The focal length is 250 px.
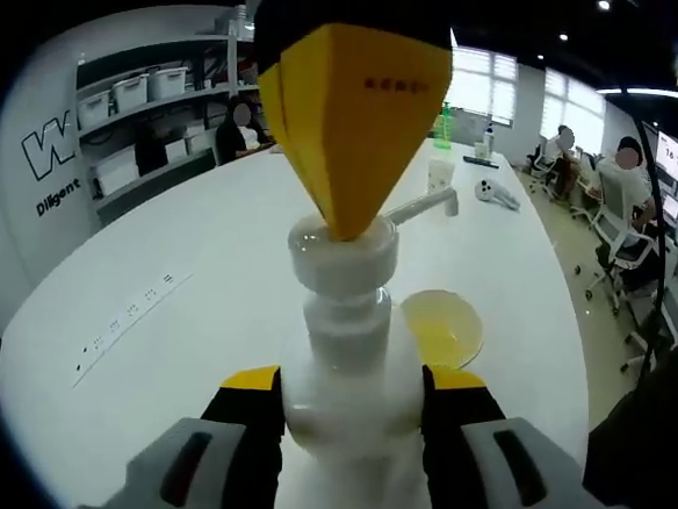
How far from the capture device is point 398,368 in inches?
3.44

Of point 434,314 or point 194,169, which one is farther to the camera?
point 194,169

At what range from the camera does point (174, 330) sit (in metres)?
0.255

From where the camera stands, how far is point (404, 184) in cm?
64.1

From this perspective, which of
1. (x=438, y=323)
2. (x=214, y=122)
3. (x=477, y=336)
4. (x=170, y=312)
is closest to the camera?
(x=477, y=336)

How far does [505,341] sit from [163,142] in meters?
2.881

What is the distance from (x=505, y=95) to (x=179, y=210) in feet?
19.489

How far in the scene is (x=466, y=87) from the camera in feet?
12.773

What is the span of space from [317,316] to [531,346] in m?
0.284

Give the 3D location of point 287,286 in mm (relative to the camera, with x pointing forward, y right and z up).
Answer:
(322, -69, -42)

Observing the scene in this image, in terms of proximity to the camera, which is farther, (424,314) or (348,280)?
(424,314)

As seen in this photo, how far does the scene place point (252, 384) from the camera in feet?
0.280

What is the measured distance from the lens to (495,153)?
1.241 m

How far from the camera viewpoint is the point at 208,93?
66.04 inches

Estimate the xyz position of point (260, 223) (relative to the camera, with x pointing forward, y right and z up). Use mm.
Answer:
(474, -158, 62)

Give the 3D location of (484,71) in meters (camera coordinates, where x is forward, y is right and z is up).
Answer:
(3.495, 3.059, 4.029)

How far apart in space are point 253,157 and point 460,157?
982 mm

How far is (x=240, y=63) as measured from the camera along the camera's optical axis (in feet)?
7.160

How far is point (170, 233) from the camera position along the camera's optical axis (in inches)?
18.62

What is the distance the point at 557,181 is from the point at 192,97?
5.384 m

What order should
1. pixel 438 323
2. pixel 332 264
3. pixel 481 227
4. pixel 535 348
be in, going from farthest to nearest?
pixel 481 227 > pixel 535 348 > pixel 438 323 > pixel 332 264

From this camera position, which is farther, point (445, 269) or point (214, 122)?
point (214, 122)

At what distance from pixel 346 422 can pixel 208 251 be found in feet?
1.346
